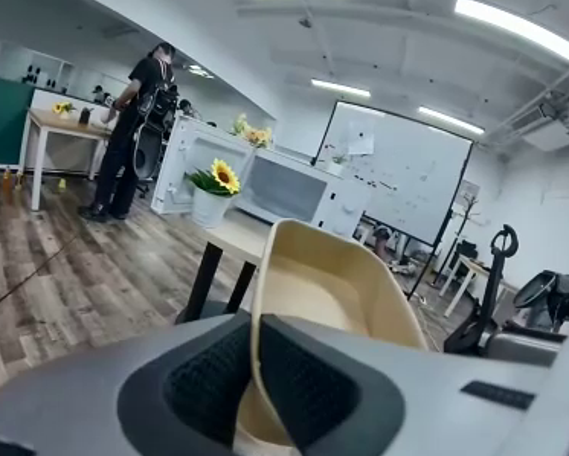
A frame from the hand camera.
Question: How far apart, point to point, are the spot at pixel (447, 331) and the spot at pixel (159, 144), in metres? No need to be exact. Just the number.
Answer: 3.5

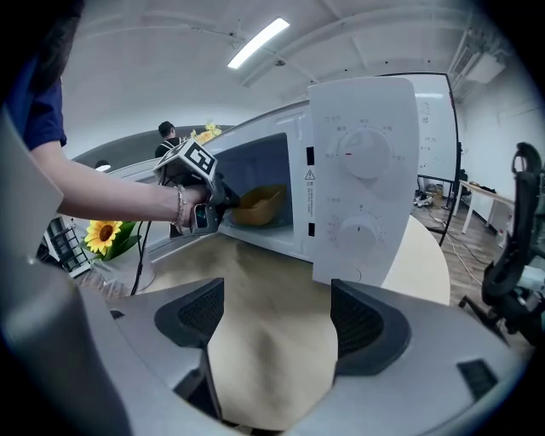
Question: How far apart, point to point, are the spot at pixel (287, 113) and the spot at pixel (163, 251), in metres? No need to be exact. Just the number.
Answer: 0.4

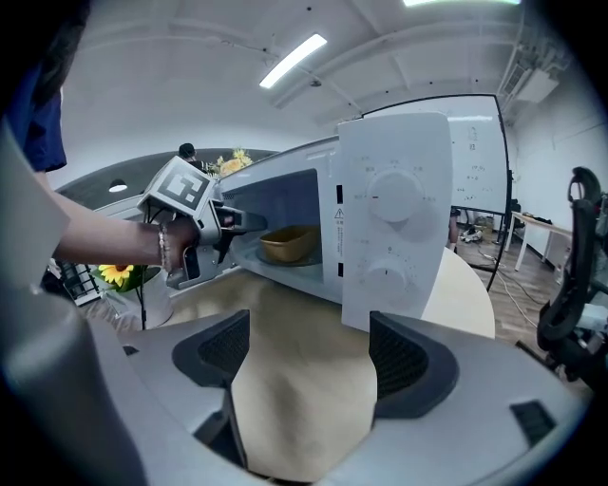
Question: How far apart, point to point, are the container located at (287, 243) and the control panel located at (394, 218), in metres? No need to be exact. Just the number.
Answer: 0.2

